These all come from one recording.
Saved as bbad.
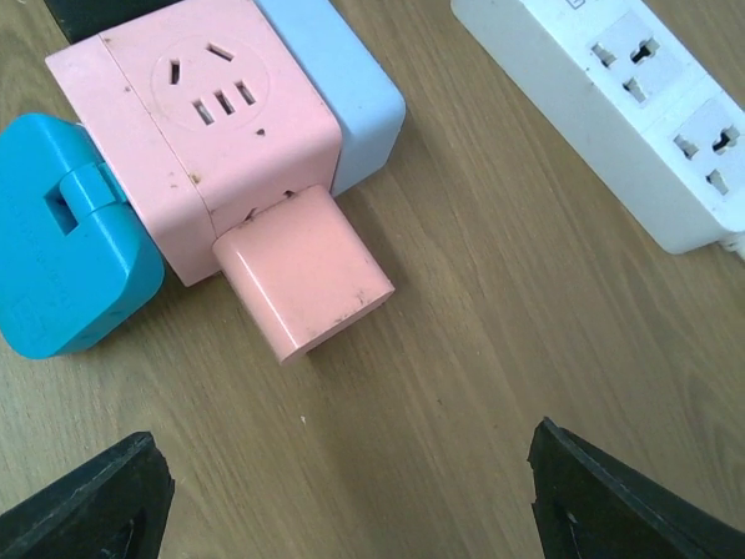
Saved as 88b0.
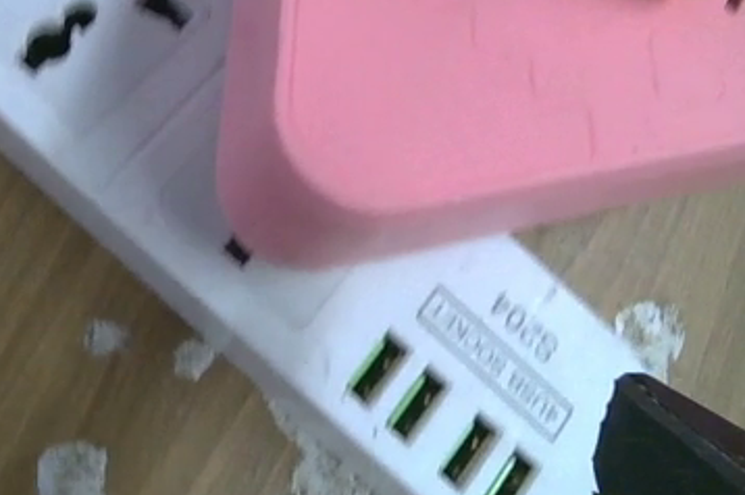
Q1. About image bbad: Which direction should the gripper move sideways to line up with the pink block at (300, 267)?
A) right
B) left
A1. B) left

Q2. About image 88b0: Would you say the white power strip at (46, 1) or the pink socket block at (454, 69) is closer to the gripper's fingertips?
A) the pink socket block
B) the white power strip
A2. A) the pink socket block

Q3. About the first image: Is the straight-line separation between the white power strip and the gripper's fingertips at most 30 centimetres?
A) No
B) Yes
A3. B) Yes

